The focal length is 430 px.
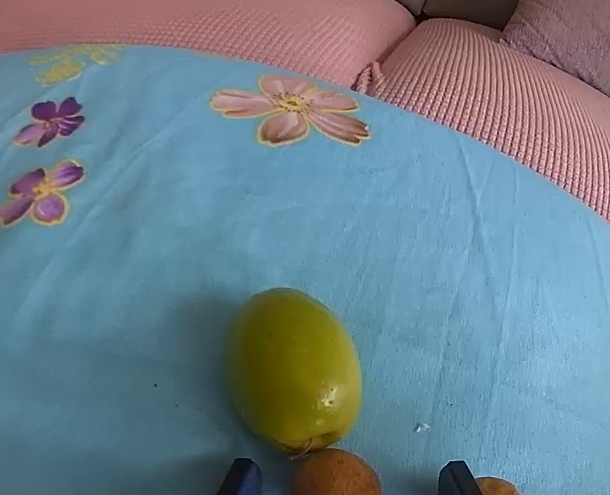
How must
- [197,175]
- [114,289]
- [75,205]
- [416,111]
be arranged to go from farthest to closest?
[416,111] > [197,175] > [75,205] > [114,289]

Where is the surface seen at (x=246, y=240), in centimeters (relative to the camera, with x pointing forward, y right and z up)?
(16.5, -2.3, 0.3)

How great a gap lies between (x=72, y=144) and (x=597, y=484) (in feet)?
0.93

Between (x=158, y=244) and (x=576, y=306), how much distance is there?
195mm

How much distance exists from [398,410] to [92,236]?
13.3cm

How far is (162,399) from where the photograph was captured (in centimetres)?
11.8

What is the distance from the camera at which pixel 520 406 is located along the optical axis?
0.452 feet

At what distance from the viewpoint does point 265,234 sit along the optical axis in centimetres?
16.9

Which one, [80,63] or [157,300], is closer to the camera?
[157,300]

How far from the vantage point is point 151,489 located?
9.9cm

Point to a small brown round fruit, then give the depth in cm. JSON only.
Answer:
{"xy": [336, 494], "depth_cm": 9.5}

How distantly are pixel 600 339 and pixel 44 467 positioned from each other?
0.24m

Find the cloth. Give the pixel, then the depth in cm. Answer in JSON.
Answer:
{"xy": [63, 355], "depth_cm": 12.0}

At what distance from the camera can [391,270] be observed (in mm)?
169

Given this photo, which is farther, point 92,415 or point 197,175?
point 197,175

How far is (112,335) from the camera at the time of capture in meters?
0.13

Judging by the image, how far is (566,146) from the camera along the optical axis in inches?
12.77

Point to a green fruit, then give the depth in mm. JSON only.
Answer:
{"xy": [294, 372], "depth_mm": 106}

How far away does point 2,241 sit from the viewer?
0.14 m

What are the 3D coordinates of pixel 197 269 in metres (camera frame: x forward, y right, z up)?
(0.152, -0.039, -0.007)
